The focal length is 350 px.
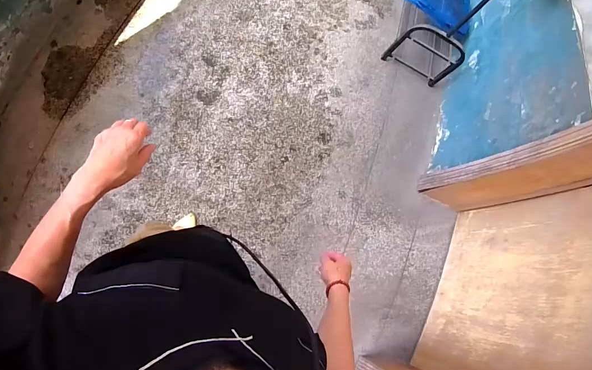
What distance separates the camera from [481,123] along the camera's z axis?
1400 millimetres

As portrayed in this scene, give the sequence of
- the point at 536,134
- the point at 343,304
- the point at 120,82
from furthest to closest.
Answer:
the point at 120,82 → the point at 536,134 → the point at 343,304

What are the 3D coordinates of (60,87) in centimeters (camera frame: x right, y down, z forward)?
(-103.1, -40.1, 121.9)

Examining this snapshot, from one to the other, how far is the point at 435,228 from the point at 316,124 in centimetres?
80.2

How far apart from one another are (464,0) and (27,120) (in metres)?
2.410

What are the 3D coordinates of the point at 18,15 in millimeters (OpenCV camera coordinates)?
(-1131, -659, 949)

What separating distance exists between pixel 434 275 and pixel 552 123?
934 mm

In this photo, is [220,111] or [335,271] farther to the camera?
[220,111]

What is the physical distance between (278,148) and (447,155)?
835 mm

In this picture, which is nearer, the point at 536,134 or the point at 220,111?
the point at 536,134

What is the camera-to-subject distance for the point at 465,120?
1.517 m

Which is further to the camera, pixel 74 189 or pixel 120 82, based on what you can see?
pixel 120 82

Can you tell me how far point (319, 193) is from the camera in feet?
4.977

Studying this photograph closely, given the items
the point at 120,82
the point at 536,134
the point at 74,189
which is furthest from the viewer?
the point at 120,82

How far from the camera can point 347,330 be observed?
0.548 meters

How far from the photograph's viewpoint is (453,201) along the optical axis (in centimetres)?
149.1

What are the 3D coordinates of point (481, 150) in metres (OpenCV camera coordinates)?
(0.827, -0.127, 1.376)

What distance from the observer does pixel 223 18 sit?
4.963 feet

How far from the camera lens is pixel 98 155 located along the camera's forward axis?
36.8cm

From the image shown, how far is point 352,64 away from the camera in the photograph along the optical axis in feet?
5.508

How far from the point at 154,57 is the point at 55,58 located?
1.597 ft

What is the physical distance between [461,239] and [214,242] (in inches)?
56.81

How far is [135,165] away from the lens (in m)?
0.409
